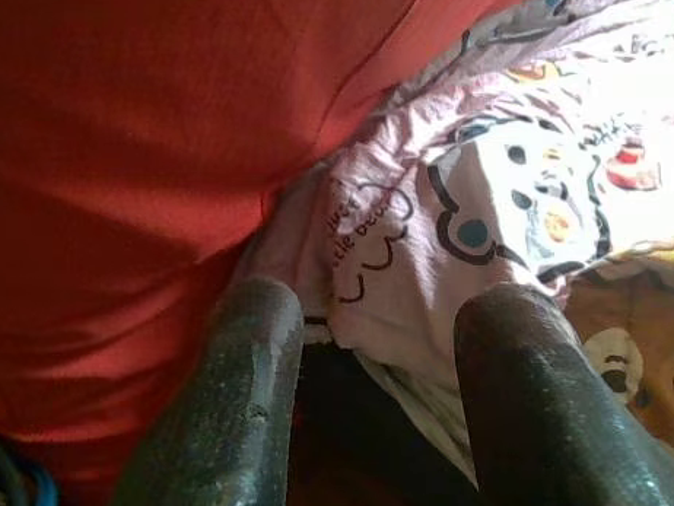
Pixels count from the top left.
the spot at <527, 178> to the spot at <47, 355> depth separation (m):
0.077
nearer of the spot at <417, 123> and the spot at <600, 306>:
spot at <600, 306>
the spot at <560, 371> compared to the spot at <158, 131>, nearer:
spot at <560, 371>
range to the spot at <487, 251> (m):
0.484
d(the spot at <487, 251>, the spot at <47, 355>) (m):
0.360
